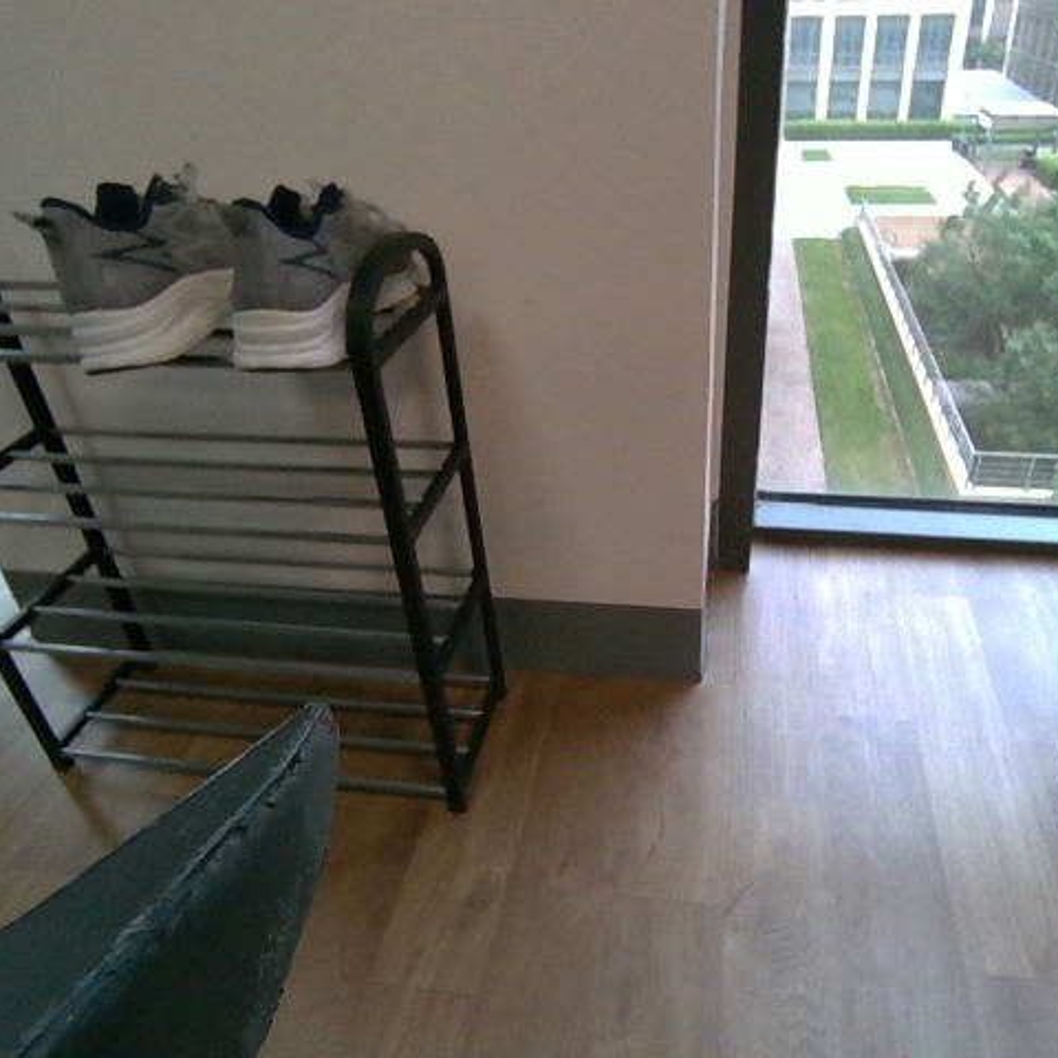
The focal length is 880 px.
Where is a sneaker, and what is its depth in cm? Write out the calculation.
Position in the image: (142, 265)
Edge pixels: (109, 184), (180, 355)
Span in the image = sqrt((180 - 109)^2 + (355 - 184)^2) = 185 px
True span: about 14.1 cm
Depth = focal length * true span / span in the image = 880 * 14.1 / 185 = 67.1 cm
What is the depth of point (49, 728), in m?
0.986
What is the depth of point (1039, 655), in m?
1.143
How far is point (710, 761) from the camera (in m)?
0.990
